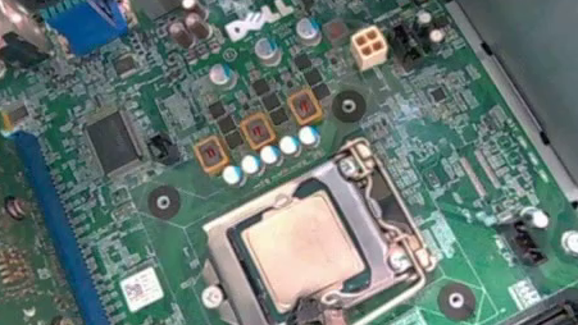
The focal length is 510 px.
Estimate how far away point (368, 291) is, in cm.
16.9
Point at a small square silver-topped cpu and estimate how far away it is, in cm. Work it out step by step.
Location: (300, 250)
Opposite edges: (259, 270), (344, 227)
Size in pixels = √((344 − 259)² + (270 − 227)²) = 95 px
Actual size ≈ 3.2 cm
Distance from the camera = focal length × actual size ÷ size in pixels = 510 × 3.2 ÷ 95 = 17.2 cm
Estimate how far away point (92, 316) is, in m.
0.172
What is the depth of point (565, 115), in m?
0.167
